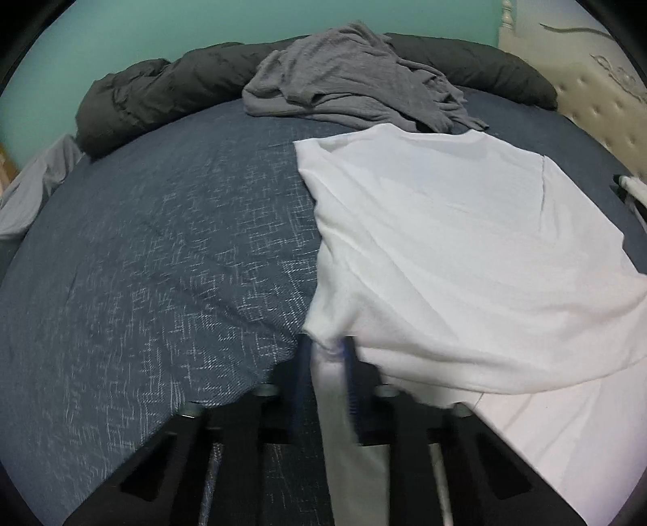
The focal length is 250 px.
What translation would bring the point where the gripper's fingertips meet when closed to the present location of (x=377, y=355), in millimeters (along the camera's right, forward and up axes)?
(29, 1, -9)

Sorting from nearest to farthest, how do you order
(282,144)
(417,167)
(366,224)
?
(366,224), (417,167), (282,144)

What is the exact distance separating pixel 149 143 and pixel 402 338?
2.005 feet

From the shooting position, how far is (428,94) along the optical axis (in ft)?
1.135

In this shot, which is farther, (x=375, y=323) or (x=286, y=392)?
(x=375, y=323)

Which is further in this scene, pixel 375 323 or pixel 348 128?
pixel 348 128

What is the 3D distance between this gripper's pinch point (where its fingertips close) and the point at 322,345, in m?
0.003

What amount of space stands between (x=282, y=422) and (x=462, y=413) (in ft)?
0.201

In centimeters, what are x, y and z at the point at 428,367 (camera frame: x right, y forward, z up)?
(5.8, 12.5, -5.1)

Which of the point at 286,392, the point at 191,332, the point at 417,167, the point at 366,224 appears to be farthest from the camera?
the point at 417,167

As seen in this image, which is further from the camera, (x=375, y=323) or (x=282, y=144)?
(x=282, y=144)

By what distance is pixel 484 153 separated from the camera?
0.275 m

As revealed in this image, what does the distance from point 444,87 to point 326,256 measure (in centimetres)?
64.3

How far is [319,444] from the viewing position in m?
0.108

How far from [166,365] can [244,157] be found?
25.9 cm

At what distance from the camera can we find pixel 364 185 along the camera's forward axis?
21.9 cm

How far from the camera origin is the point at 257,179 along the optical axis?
0.248 m

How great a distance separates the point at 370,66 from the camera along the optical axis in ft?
1.051

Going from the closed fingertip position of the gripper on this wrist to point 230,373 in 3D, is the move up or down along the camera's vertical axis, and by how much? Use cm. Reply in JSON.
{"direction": "down", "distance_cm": 2.3}

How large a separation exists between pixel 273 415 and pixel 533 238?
0.259 metres

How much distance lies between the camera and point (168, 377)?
13.0cm

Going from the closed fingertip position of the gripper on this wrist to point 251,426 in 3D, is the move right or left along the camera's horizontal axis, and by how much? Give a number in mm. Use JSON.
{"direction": "left", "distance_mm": 22}

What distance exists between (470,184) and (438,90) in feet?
1.437

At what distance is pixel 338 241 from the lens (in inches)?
6.63

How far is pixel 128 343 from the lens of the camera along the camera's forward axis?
5.64 inches

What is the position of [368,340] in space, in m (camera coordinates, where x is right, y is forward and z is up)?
(0.024, 0.134, -0.035)

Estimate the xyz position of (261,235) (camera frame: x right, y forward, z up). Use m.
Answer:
(-0.052, 0.196, 0.033)
